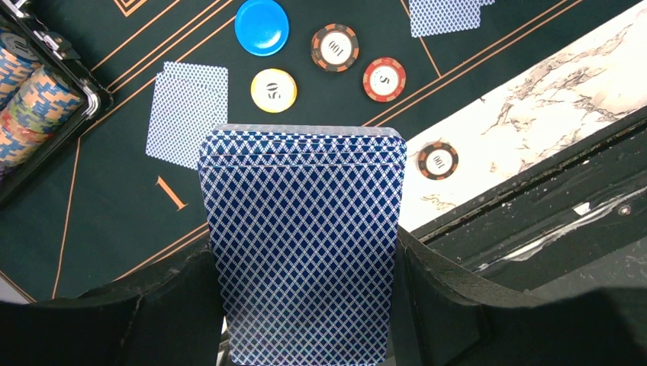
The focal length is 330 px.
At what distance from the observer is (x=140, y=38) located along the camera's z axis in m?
0.312

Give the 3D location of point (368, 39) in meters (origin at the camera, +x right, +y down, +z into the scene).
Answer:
(0.039, -0.139, 0.309)

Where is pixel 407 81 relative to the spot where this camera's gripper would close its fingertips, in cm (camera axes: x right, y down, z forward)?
(8.6, -12.2, 17.2)

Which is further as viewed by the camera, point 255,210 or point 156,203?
point 156,203

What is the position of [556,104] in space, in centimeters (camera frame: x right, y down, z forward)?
(23.1, -8.2, 32.8)

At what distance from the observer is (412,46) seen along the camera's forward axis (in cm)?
31.1

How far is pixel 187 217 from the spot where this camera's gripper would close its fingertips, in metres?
0.273

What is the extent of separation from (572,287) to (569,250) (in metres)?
0.055

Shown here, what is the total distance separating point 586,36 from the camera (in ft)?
1.006

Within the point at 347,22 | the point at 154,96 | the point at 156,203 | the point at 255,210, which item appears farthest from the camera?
the point at 156,203

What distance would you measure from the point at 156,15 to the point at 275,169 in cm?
29.3

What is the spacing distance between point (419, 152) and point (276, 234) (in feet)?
0.875

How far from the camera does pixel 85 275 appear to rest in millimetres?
405

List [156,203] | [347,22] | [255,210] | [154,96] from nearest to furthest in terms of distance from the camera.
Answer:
[255,210] → [347,22] → [154,96] → [156,203]

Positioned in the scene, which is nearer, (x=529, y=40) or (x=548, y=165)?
(x=529, y=40)

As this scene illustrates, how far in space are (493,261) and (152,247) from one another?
0.404 metres

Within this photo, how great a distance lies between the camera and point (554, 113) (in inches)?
13.05

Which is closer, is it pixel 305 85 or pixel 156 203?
pixel 305 85

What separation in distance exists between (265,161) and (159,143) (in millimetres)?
294

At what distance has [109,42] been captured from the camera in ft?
1.029

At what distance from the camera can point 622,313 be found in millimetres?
35

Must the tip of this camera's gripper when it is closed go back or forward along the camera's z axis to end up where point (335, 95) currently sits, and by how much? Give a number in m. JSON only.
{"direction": "forward", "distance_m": 0.178}

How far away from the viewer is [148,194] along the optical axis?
36.6 centimetres

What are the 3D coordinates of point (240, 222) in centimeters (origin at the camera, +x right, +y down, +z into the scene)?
(-2.8, 1.2, 10.9)

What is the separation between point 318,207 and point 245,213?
2.4 centimetres

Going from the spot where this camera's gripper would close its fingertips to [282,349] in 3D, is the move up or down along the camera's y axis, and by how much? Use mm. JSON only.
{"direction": "down", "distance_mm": 46}

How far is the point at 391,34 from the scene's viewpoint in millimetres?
308
